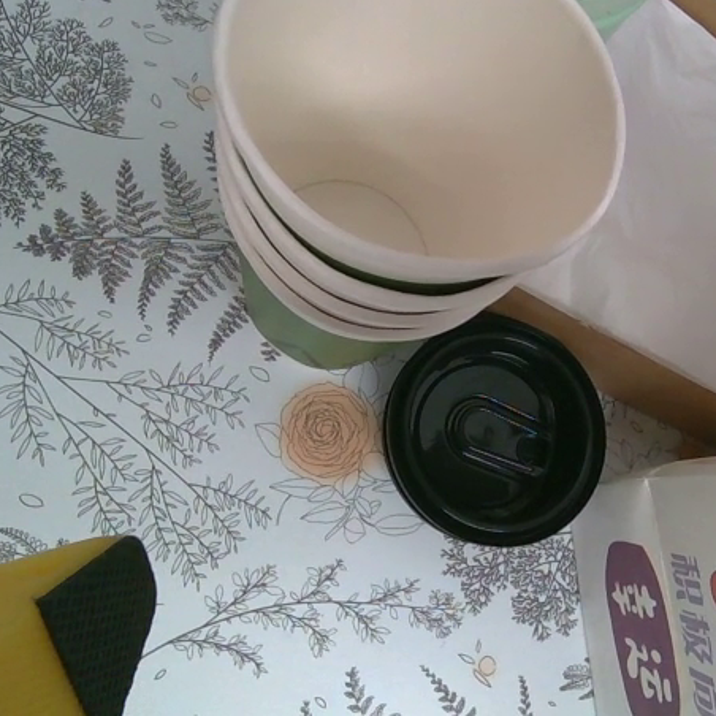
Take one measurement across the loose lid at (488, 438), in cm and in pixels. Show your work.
Real size ≈ 9.1 cm
Edges: (396, 485), (593, 386)
Size in the image = sqrt((593 - 396)^2 + (485 - 386)^2) = 220 px
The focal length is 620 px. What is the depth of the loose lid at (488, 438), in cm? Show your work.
Depth = focal length * real size / size in the image = 620 * 9.1 / 220 = 25.6 cm
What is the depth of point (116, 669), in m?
0.086
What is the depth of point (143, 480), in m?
0.229
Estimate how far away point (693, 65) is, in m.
0.322
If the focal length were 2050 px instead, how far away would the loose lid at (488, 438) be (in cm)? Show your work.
Depth = focal length * real size / size in the image = 2050 * 9.1 / 220 = 84.8 cm
